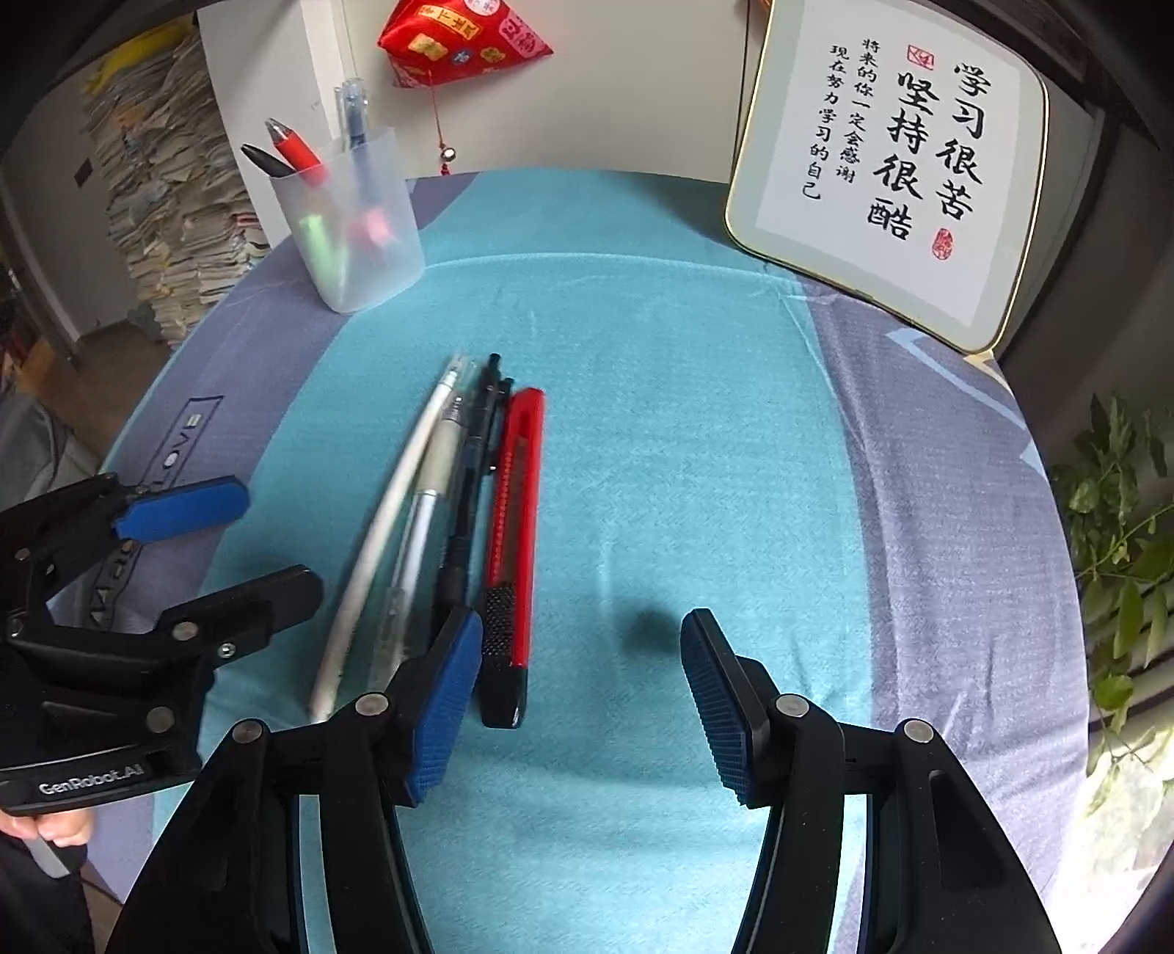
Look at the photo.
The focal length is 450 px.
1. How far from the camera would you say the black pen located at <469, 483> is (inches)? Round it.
6 in
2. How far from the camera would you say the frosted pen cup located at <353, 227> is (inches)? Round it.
7 in
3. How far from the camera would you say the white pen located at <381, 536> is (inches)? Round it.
6 in
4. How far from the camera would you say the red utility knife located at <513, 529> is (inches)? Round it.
6 in
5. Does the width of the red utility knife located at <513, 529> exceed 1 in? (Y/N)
N
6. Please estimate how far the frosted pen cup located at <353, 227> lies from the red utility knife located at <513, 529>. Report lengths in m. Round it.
0.18 m
